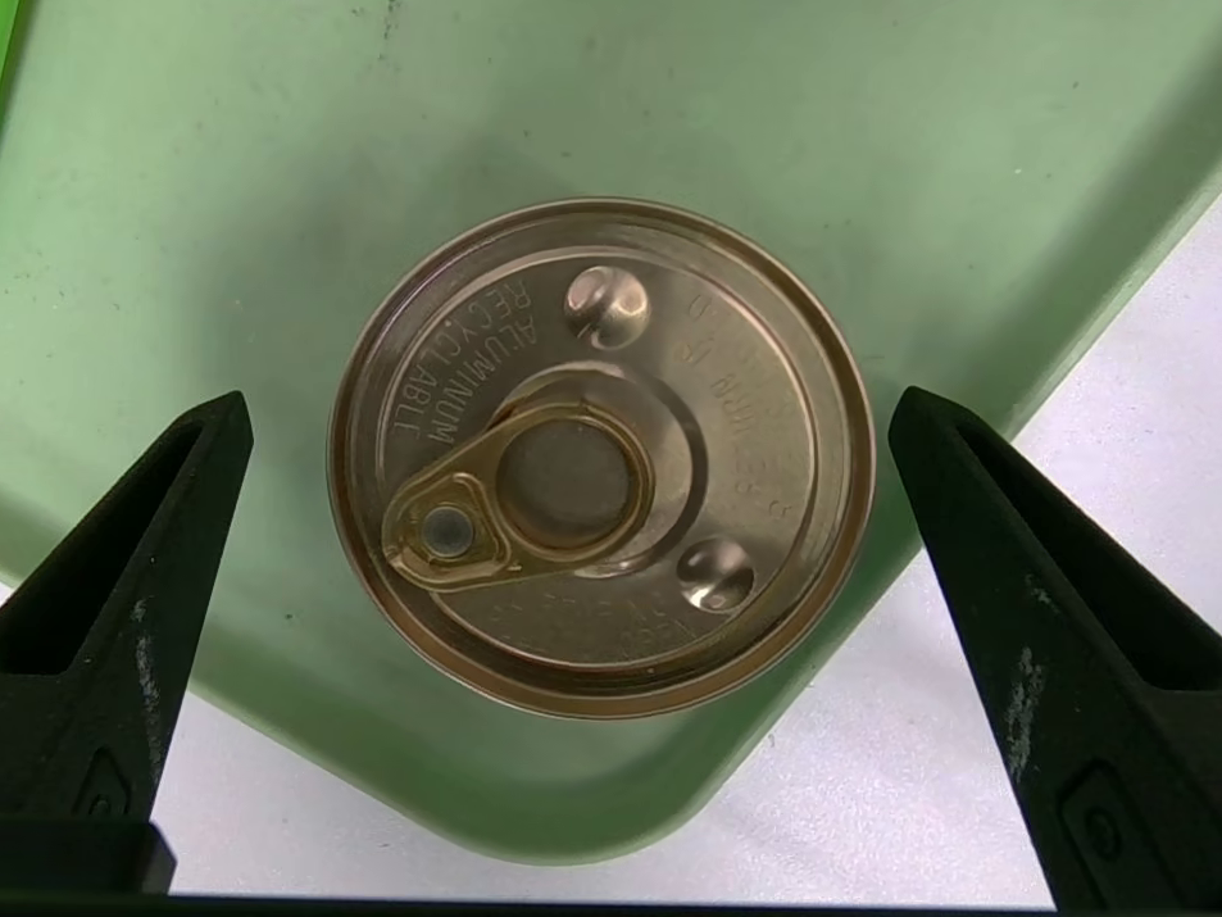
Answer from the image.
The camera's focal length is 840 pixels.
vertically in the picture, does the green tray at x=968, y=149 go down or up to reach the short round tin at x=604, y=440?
down
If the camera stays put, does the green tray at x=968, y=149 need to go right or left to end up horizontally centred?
left
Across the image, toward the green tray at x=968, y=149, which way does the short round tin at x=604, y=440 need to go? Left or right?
right
